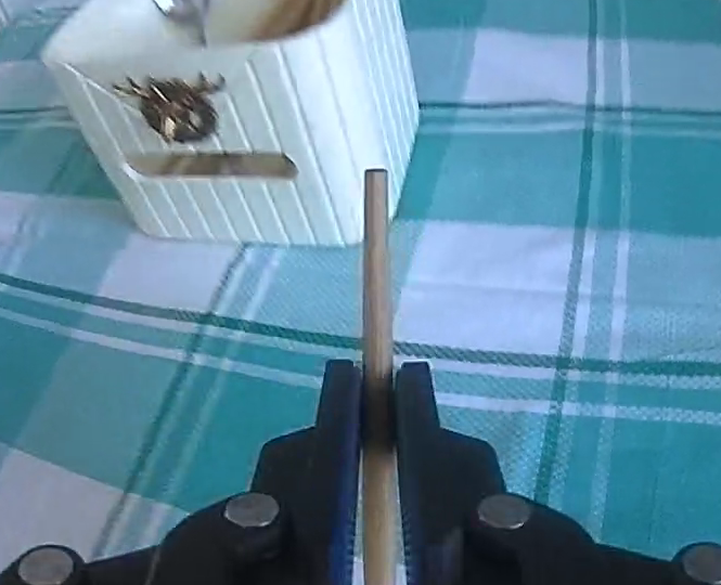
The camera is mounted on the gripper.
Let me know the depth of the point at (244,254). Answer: Approximately 35.3 centimeters.
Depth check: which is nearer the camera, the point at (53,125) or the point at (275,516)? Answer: The point at (275,516).
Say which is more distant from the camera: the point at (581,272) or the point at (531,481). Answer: The point at (581,272).
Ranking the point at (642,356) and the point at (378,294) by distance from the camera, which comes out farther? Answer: The point at (642,356).
